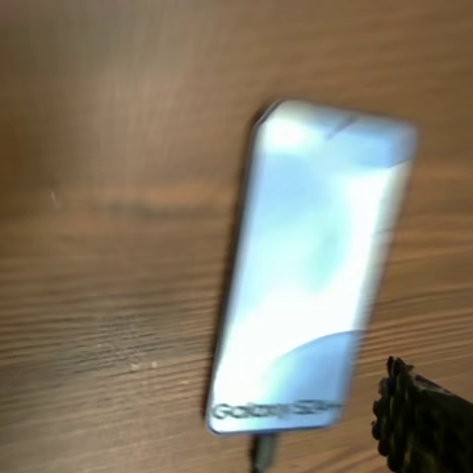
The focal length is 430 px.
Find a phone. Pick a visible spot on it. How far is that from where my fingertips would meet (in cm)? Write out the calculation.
Where the fingertips would meet: at (178, 388), depth ≈ 9.5 cm
Phone: at (331, 153), depth ≈ 19.1 cm
Ahead = object depth - fingertip depth = 19.1 - 9.5 = 9.6 cm
Right of the fingertips ≈ 6.8 cm
Down from the fingertips ≈ -7.1 cm
Distance = √(ahead² + right² + down²) = √(9.6² + 6.8² + (-7.1)²) = 13.7 cm
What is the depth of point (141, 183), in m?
0.178
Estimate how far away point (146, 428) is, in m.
0.208
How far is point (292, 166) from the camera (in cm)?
18.9
